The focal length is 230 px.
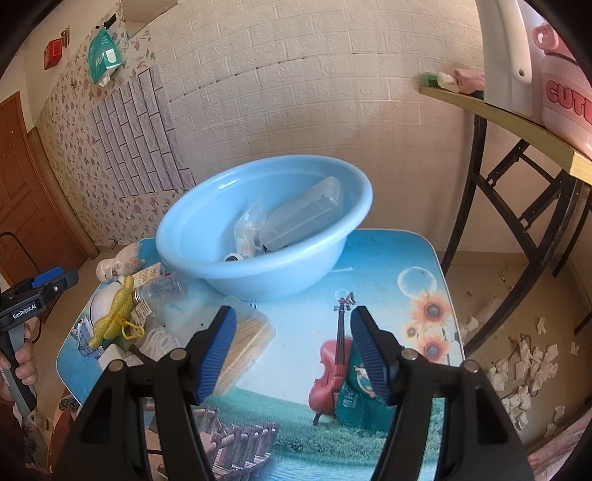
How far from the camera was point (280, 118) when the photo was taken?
0.65m

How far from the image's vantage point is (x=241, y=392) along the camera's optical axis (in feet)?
0.57

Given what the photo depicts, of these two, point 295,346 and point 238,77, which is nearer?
point 295,346

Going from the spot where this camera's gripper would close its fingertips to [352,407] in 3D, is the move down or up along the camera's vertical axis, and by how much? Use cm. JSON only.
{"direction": "down", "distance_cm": 8.9}

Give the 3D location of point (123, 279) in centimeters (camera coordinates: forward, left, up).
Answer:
(25.7, 24.4, -4.2)

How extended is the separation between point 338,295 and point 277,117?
636 mm

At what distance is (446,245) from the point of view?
82.0 cm

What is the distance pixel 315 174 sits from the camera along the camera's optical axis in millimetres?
322

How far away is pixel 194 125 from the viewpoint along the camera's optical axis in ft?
2.32

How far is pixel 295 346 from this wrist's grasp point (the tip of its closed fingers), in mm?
93

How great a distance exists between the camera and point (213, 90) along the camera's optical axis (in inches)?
23.72

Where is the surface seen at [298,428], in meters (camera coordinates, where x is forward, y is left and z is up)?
(0.142, -0.004, -0.144)

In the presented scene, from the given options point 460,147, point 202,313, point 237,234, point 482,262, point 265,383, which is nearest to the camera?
point 265,383

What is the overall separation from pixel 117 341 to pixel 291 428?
254mm

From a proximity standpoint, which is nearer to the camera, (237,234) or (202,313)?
(202,313)

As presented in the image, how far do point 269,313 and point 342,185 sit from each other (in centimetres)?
18.1

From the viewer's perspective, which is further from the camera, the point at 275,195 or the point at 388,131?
the point at 388,131

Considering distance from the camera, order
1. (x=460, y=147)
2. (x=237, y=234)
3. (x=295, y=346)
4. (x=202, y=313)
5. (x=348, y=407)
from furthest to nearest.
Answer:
1. (x=460, y=147)
2. (x=237, y=234)
3. (x=202, y=313)
4. (x=295, y=346)
5. (x=348, y=407)

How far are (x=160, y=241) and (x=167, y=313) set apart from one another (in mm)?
107

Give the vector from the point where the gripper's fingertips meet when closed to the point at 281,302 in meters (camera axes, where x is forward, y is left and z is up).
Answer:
(0.119, 0.014, -0.022)

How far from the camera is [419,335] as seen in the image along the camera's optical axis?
0.18 m

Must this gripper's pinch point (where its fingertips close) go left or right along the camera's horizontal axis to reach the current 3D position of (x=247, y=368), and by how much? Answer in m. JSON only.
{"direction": "left", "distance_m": 0.044}

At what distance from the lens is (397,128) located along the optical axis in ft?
1.90

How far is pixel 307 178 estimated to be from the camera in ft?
1.09

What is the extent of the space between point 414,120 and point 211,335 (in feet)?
2.47

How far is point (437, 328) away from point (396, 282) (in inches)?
2.92

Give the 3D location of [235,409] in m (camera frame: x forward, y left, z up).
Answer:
(0.160, 0.051, -0.140)
